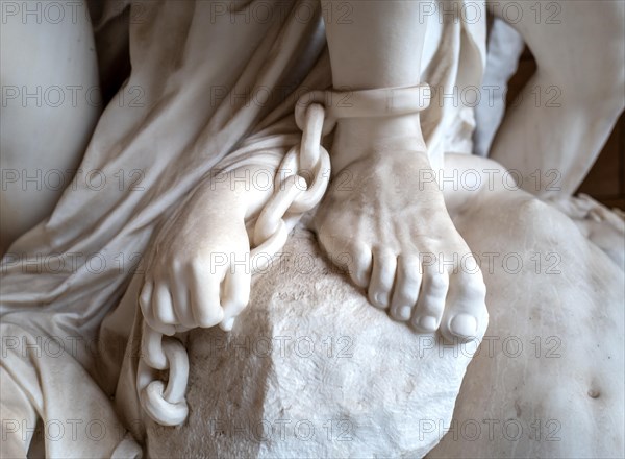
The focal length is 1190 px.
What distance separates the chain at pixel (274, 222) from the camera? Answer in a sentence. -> The distance from the camera to the chain at pixel (274, 222) is 109.9 cm.
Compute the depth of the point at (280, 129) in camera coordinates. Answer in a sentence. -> The point at (280, 129) has a depth from the camera of 121.1 cm.
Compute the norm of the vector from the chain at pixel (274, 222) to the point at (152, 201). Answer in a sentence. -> The chain at pixel (274, 222) and the point at (152, 201) sit about 16.5 cm from each other.
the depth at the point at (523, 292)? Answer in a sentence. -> The range from the camera to the point at (523, 292) is 123.9 cm.
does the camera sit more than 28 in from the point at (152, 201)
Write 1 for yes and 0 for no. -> 1
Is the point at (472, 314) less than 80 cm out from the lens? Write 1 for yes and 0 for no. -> 0
